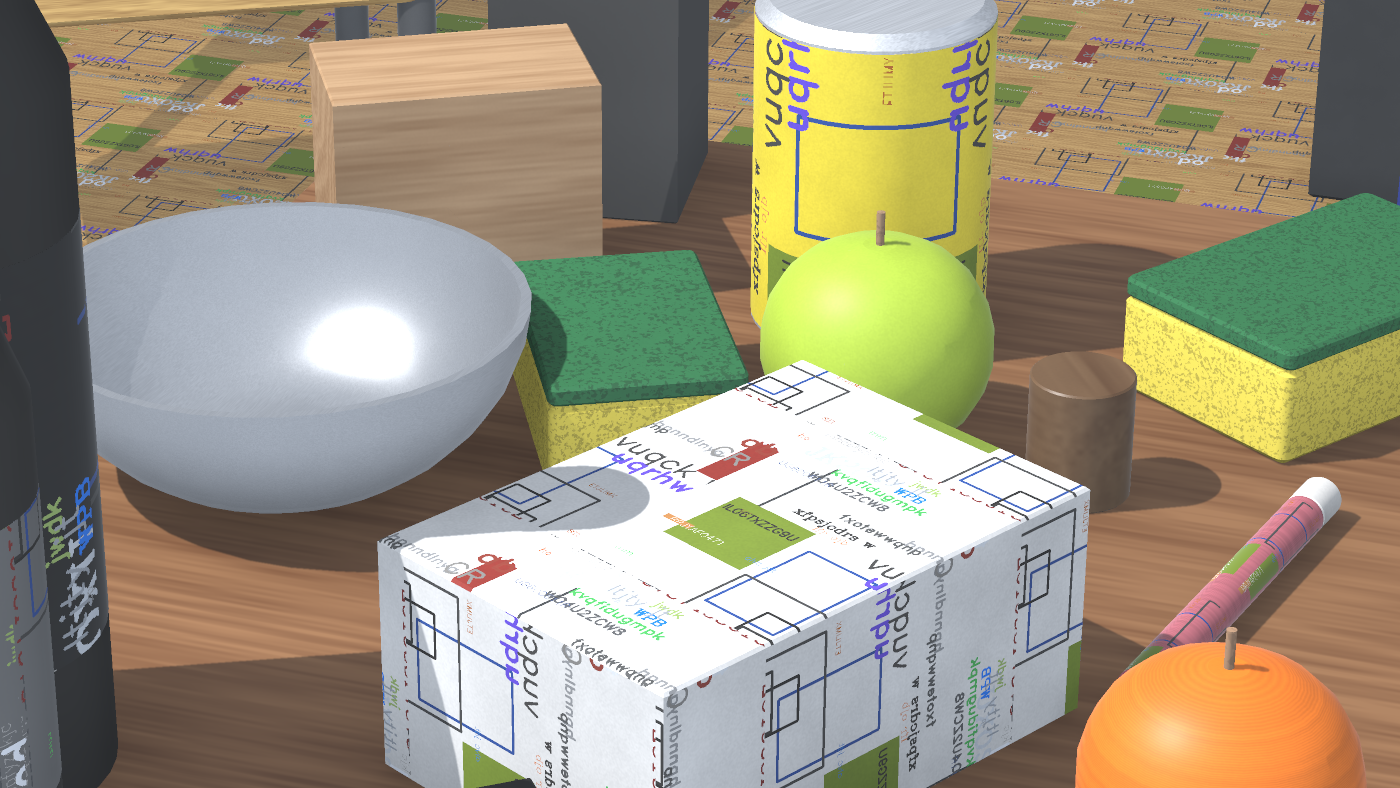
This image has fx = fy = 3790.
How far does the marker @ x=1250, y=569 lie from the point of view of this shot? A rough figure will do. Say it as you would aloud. one hundred four centimetres
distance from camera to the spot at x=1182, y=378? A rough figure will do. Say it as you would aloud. one hundred fourteen centimetres
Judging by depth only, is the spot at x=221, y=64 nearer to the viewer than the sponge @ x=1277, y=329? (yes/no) no
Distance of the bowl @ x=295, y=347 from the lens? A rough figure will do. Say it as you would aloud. one hundred fifteen centimetres
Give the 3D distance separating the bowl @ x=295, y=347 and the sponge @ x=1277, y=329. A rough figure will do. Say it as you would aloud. thirty centimetres
